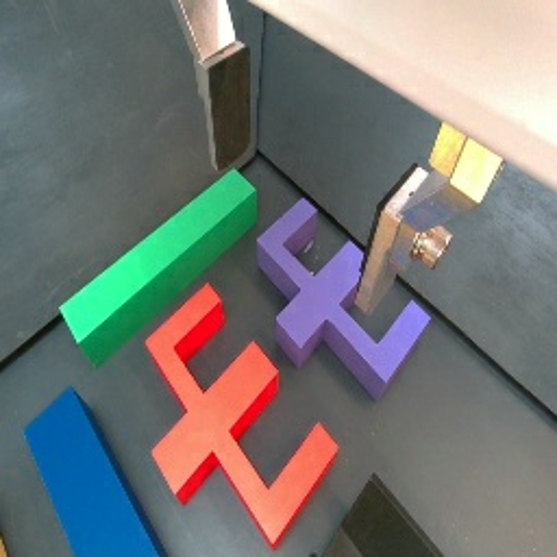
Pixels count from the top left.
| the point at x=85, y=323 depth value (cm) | 28.6 |
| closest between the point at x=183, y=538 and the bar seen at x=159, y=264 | point at x=183, y=538 |
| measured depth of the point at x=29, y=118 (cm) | 30.2 |
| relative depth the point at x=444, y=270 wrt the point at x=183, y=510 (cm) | 6.9 |
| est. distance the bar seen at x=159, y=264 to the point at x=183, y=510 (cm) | 15.8 |
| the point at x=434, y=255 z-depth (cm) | 12.0 |
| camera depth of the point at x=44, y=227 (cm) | 31.3 |
